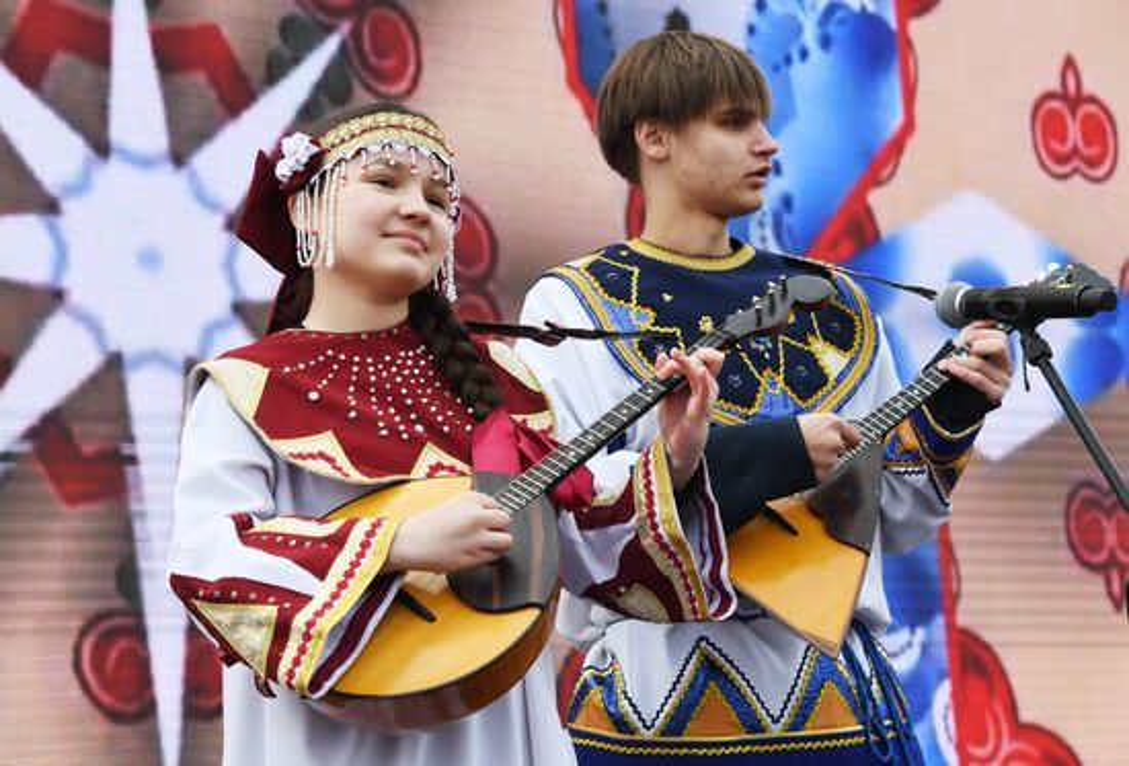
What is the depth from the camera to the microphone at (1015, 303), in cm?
422.3
